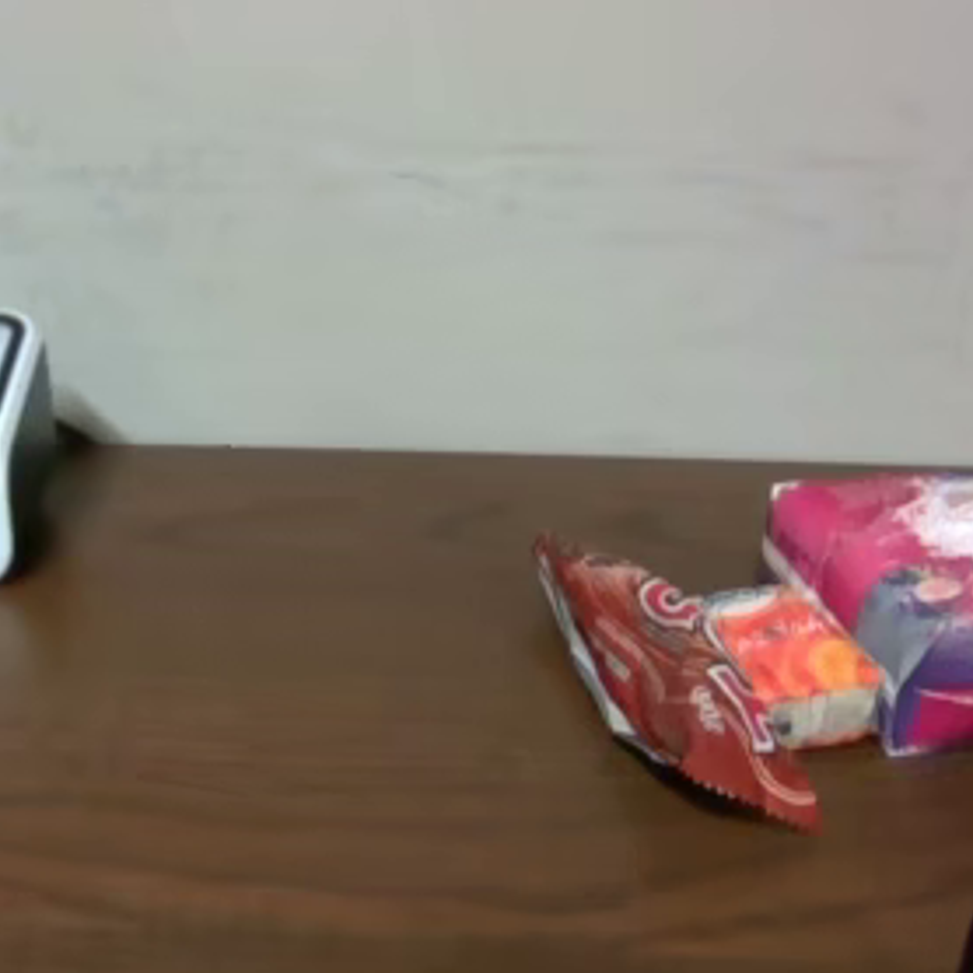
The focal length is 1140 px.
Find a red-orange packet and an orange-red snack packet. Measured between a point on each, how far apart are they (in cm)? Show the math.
Red-orange packet: at (677, 698), depth ≈ 36.8 cm
Orange-red snack packet: at (806, 666), depth ≈ 38.4 cm
Offset across the image ≈ 5.0 cm
Depth offset = 38.4 − 36.8 = 1.6 cm
Distance = √(offset across the image² + depth offset²) = √(5.0² + 1.6²) = 5.2 cm
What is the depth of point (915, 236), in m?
0.532
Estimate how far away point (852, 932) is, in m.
0.325
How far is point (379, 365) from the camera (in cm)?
58.2
